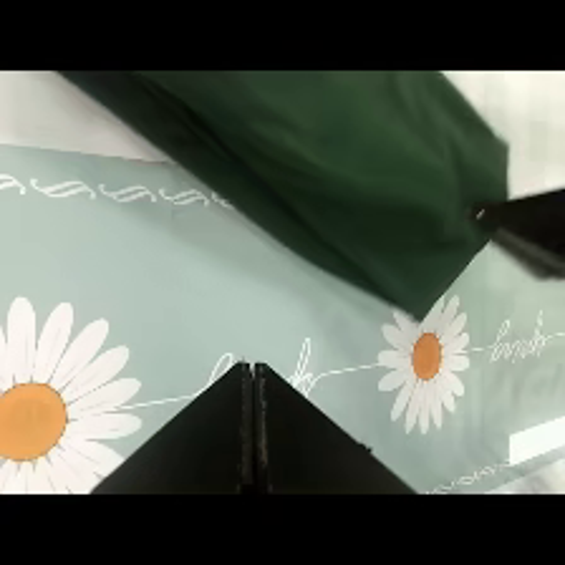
- i need the depth for the point at (175, 374)
Answer in a sentence.
- The point at (175, 374) appears at a camera distance of 34.3cm.
- Depth check: which is nearer the camera, the point at (66, 384) or the point at (288, 119)? Answer in a sentence.
- Looking at the point at (66, 384) and the point at (288, 119), what sits nearer the lens is the point at (66, 384).
- Work out how far the point at (31, 243) is from the camera's viewpoint. Answer in a sentence.
- From the lens, the point at (31, 243) is about 29.3cm away.
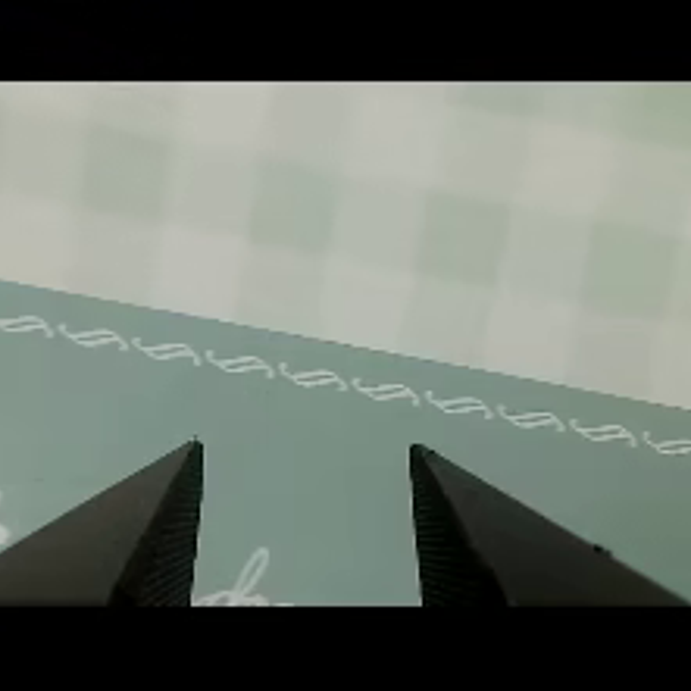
- i need the depth for the point at (145, 436)
Answer in a sentence.
- The point at (145, 436) appears at a camera distance of 35.0cm.
- Work out how far the point at (686, 558) is from the camera's viewpoint. Answer in a sentence.
- From the lens, the point at (686, 558) is about 36.7cm away.
